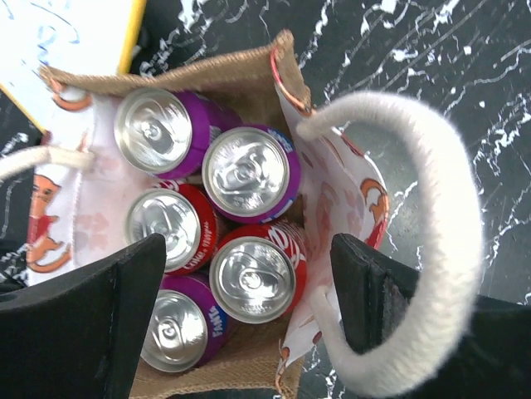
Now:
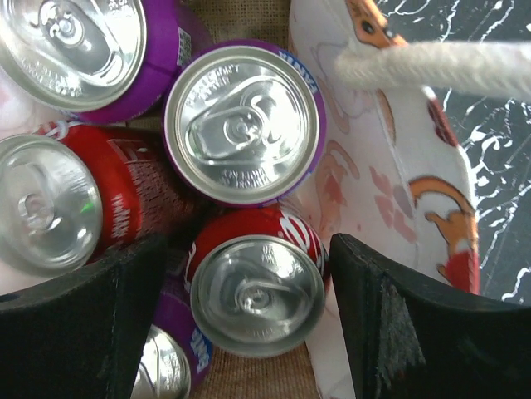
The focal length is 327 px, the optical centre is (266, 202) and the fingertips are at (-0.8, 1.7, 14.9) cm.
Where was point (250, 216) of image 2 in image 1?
[251, 227]
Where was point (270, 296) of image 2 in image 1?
[261, 279]
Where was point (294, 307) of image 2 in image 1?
[277, 286]
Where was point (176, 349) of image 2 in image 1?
[200, 317]
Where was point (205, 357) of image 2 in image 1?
[219, 326]
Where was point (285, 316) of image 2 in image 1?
[271, 293]
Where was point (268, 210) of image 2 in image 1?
[265, 225]
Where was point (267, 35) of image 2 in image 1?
[279, 118]
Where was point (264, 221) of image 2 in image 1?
[259, 230]
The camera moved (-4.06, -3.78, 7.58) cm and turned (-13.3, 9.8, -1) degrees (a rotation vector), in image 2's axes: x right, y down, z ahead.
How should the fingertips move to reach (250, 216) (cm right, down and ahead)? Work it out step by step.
Match in image 1: (251, 227)
Lens distortion: small
Without the rotation = (251, 227) rotated by (13.3, -9.8, 1) degrees = (193, 149)
Disparity in y = 149 - 216 = -67 px
Pixels from centre = 149 - 202 = -53 px
Depth = (focal length * move down - pixels from centre * move ahead) / disparity = (327 * (-3.78) - (-53) * 7.58) / (-67) = (-1236.06 - (-401.74)) / (-67) = -834.32 / (-67) = 12.5 cm
Right of the camera = (x - centre x) * depth / focal length = (250 - 266) * 12.5 / 327 = -0.6 cm
Down from the camera = (y - centre y) * depth / focal length = (216 - 202) * 12.5 / 327 = 0.5 cm
From the fingertips = (right, down, depth) - fingertips = (-0.6, 0.5, 12.5) - (-0.8, 1.7, 14.9) = (0.2, -1.2, -2.4) cm
Is that point where the fingertips would close? no
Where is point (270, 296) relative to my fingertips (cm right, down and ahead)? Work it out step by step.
Match in image 1: (261, 279)
Lens distortion: small
Without the rotation = (261, 279) rotated by (13.3, -9.8, 1) degrees = (204, 202)
Disparity in y = 202 - 296 = -94 px
Pixels from centre = 202 - 202 = 0 px
Depth = (focal length * move down - pixels from centre * move ahead) / disparity = (327 * (-3.78) - 0 * 7.58) / (-94) = (-1236.06 - 0) / (-94) = -1236.06 / (-94) = 13.1 cm
Right of the camera = (x - centre x) * depth / focal length = (270 - 266) * 13.1 / 327 = 0.2 cm
Down from the camera = (y - centre y) * depth / focal length = (296 - 202) * 13.1 / 327 = 3.8 cm
From the fingertips = (right, down, depth) - fingertips = (0.2, 3.8, 13.1) - (-0.8, 1.7, 14.9) = (1.0, 2.1, -1.8) cm
Is that point where the fingertips would close? maybe
